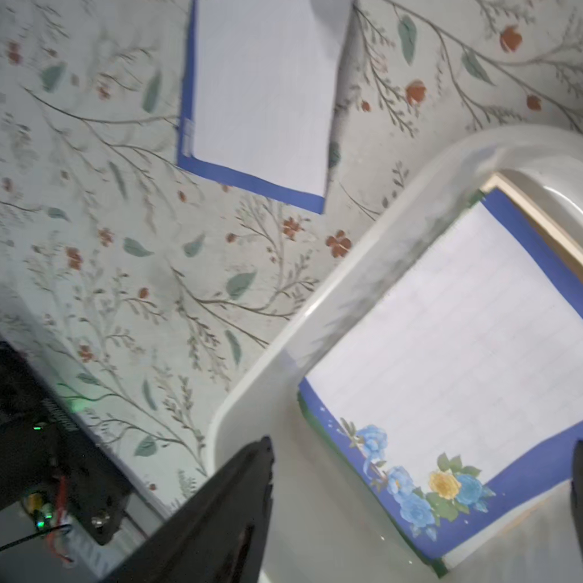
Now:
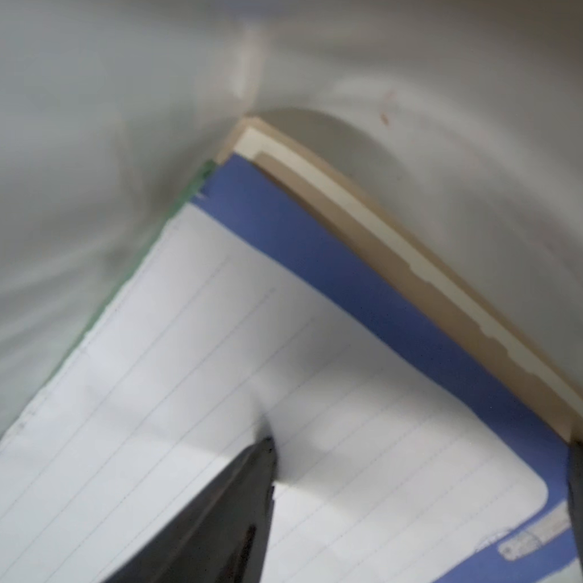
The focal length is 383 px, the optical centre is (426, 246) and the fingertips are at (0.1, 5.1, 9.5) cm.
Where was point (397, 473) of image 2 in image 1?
[548, 356]
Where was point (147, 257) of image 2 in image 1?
[450, 222]
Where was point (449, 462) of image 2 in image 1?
[574, 354]
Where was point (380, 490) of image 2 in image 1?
[538, 366]
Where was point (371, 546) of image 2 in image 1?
[526, 401]
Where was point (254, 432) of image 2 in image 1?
[478, 327]
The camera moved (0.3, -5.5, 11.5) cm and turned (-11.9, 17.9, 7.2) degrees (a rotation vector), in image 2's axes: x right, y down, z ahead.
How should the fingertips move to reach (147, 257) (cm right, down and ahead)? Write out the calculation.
Match in image 1: (450, 222)
Lens distortion: small
Without the rotation = (450, 222) rotated by (11.9, -17.9, -7.2) degrees = (318, 142)
Disparity in x = 318 - 147 = 171 px
Pixels from centre = 318 - 426 = -108 px
Depth = (focal length * move right - pixels from centre * move ahead) / disparity = (383 * 0.3 - (-108) * 11.5) / 171 = (114.9 - (-1242)) / 171 = 1356.9 / 171 = 7.9 cm
Right of the camera = (x - centre x) * depth / focal length = (147 - 426) * 7.9 / 383 = -5.8 cm
Down from the camera = (y - centre y) * depth / focal length = (257 - 246) * 7.9 / 383 = 0.2 cm
Offset = (right, down, depth) - fingertips = (-5.8, 0.2, 7.9) - (0.1, 5.1, 9.5) = (-5.9, -4.9, -1.6) cm
Between the fingers? no
